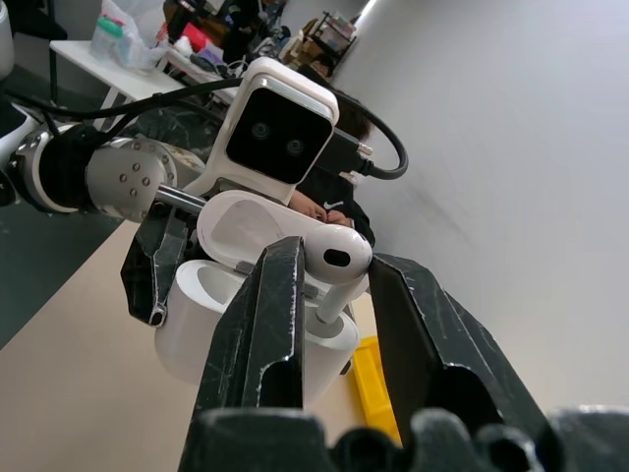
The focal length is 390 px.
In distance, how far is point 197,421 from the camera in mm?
50

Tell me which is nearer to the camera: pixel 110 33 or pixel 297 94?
pixel 297 94

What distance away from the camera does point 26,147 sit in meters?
0.280

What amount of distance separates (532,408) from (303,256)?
2.23 inches

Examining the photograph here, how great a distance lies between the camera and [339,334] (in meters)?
0.121

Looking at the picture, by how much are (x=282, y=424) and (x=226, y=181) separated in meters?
0.150

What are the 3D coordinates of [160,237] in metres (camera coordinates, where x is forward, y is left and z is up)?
(0.135, 0.052, -0.001)

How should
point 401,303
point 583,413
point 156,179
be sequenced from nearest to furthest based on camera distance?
point 583,413
point 401,303
point 156,179

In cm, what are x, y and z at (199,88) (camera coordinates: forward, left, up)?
(23.9, 6.8, 9.1)

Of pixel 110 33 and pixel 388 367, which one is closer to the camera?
pixel 388 367

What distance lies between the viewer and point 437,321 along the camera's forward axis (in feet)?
0.218

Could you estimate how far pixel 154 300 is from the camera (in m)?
0.116

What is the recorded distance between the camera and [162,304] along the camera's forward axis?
4.55 inches

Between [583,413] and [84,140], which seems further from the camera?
[84,140]

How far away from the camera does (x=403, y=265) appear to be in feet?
0.281

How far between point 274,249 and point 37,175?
10.81 inches

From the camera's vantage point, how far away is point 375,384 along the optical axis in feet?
1.534

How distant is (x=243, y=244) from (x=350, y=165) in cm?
7.5

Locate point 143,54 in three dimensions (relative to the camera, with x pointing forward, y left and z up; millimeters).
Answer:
(1405, 602, 656)

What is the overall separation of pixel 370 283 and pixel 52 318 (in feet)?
0.991

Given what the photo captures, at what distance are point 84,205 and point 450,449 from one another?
0.310 meters

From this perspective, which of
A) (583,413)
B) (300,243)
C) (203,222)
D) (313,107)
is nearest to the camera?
(583,413)

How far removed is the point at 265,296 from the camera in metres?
0.069
